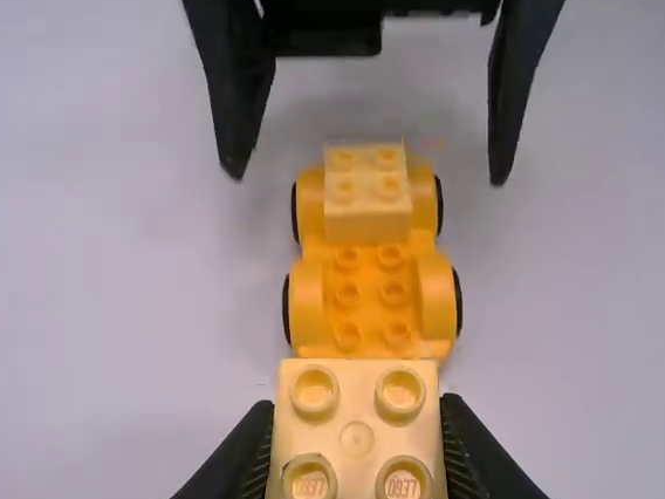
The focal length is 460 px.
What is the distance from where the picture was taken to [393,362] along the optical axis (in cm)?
9.2

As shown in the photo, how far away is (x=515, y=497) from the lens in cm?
5.5

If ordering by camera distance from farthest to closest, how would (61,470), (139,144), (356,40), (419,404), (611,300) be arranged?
(139,144) > (356,40) > (611,300) > (61,470) > (419,404)

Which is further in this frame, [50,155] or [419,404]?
[50,155]

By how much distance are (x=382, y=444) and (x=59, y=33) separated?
15.21 inches

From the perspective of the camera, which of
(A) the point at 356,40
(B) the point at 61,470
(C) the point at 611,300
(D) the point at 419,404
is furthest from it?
(A) the point at 356,40

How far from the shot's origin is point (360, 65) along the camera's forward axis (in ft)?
0.957

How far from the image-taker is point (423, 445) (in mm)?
82

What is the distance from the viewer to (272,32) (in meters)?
0.203

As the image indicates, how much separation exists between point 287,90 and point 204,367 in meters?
0.177

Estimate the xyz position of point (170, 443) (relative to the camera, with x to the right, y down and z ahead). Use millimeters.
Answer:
(-55, 66, 157)

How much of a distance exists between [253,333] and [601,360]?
131 mm

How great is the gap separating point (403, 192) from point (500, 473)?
118 mm

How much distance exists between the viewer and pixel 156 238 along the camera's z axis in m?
0.215

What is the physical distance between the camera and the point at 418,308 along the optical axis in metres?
0.154

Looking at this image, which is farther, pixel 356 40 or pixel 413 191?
pixel 356 40

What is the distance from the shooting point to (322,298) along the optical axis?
15.3cm

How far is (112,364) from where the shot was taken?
177 millimetres

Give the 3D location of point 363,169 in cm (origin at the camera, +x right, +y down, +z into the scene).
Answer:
(1.2, -3.0, 17.4)

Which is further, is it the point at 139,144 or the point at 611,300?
the point at 139,144

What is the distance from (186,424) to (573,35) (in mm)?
323

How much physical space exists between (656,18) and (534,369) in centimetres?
28.8

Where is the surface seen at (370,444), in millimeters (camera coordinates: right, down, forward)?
(7, 36, 83)
